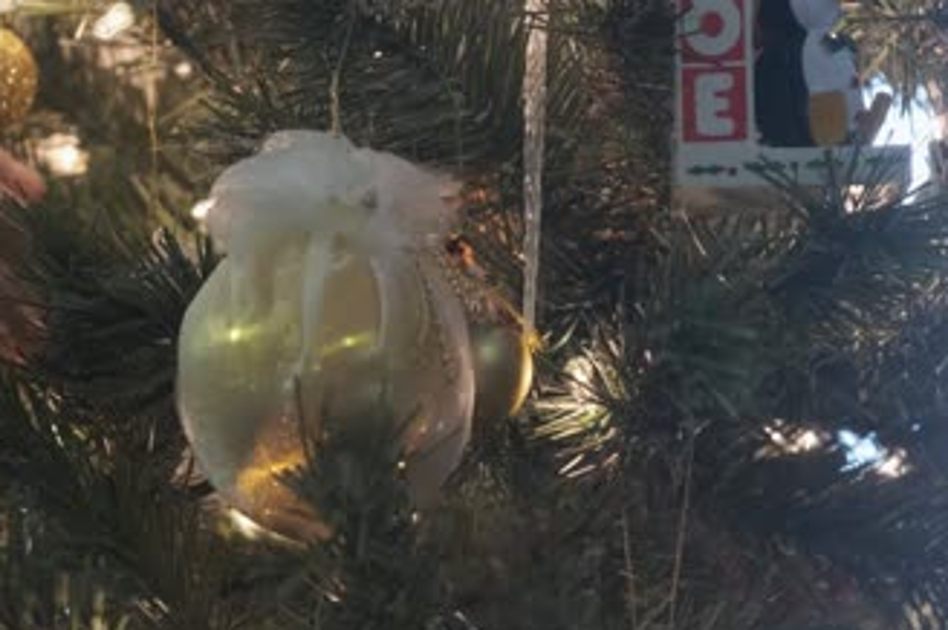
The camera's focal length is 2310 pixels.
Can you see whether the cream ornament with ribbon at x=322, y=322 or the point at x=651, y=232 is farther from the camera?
The point at x=651, y=232.

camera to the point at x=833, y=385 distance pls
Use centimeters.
71.0 cm.

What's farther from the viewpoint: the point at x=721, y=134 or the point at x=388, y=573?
The point at x=721, y=134.

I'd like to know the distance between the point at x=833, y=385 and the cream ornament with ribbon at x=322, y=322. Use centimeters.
19.3 cm.

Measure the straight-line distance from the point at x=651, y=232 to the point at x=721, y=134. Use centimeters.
3.6 cm.

